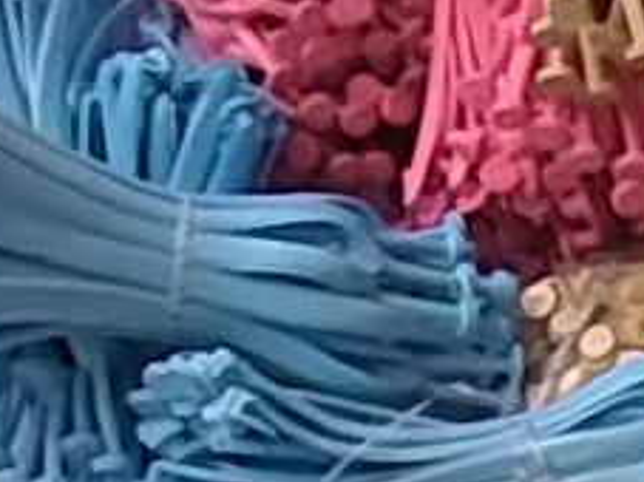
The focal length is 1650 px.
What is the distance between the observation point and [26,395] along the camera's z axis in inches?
20.84

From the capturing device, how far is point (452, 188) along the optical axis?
22.26 inches

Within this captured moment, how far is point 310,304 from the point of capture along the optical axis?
511 millimetres

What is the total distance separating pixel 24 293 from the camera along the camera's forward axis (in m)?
0.497

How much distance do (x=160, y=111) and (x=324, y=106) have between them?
0.059 meters

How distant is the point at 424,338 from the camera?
0.530 meters

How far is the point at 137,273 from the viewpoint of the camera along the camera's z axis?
510mm

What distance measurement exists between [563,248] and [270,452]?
0.455ft

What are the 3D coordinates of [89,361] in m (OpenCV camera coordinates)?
(-0.070, 0.036, 0.522)

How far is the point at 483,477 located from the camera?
0.484 m

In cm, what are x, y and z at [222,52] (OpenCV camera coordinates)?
(-3.6, -6.8, 60.5)

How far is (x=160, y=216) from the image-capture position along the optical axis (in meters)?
0.516

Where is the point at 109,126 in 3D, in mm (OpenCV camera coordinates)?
(-71, -39, 567)

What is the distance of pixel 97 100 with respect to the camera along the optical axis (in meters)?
0.572

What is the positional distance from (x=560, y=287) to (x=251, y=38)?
143mm
